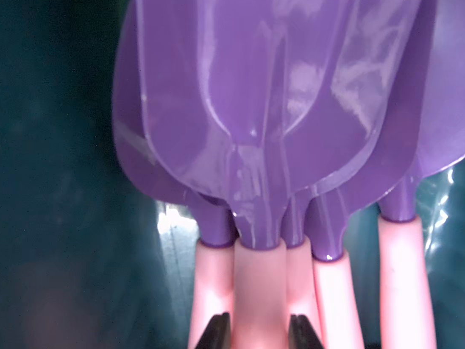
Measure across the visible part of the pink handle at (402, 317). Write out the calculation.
Real size ≈ 2.1 cm
Edges: (381, 319), (433, 315)
Size in pixels = √((433 − 381)² + (319 − 315)²) = 52 px
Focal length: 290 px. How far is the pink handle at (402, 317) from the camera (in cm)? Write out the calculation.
Distance = focal length × real size / size in pixels = 290 × 2.1 / 52 = 11.7 cm
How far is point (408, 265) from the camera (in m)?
0.12
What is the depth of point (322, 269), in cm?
11.0
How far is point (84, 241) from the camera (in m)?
0.08
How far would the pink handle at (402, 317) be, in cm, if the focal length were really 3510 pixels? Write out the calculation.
Distance = focal length × real size / size in pixels = 3510 × 2.1 / 52 = 141.8 cm
